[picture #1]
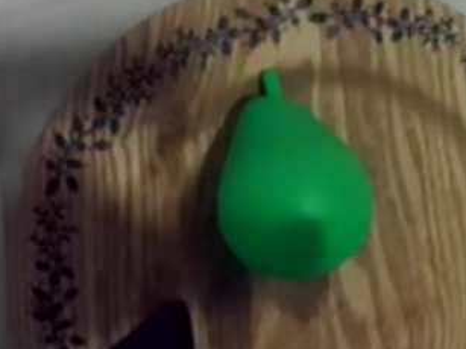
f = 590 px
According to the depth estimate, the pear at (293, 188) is 0.241 m from the camera.
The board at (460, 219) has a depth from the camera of 0.301 m.
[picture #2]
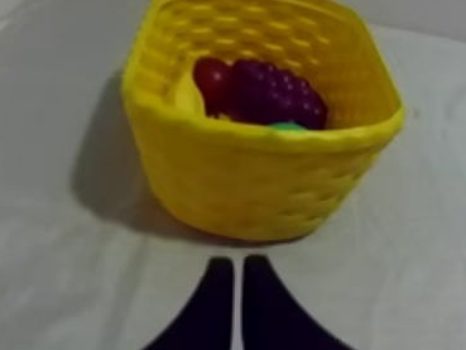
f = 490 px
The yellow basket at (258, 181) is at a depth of 0.308 m.
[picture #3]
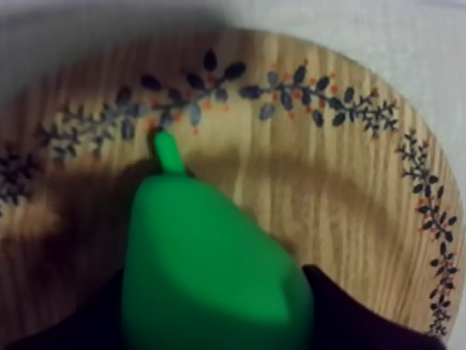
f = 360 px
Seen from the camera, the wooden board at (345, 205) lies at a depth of 0.165 m.
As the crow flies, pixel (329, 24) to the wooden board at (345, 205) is 0.085 m.
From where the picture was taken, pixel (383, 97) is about 0.155 m away.
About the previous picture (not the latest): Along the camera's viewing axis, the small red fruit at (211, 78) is 0.448 m out.
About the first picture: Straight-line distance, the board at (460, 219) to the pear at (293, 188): 0.116 m.
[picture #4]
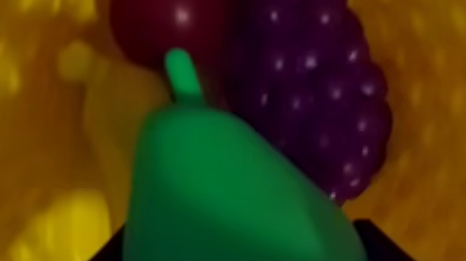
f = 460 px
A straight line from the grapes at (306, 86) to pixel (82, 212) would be 0.101 m long.
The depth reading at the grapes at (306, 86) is 0.172 m.
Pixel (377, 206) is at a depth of 0.205 m.
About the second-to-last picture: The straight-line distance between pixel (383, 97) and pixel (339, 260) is 0.082 m.
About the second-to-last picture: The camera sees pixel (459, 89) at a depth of 0.192 m.
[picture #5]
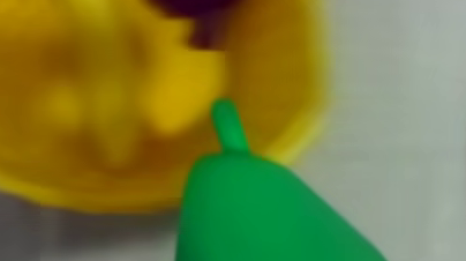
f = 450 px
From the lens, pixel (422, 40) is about 0.305 m away.
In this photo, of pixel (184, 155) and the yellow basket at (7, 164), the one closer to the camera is the yellow basket at (7, 164).
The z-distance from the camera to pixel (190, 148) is 0.254 m.
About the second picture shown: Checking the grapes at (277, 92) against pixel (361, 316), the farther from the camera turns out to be the grapes at (277, 92).
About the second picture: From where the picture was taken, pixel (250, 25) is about 0.470 m away.
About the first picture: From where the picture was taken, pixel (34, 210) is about 0.280 m away.
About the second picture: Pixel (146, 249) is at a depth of 0.350 m.
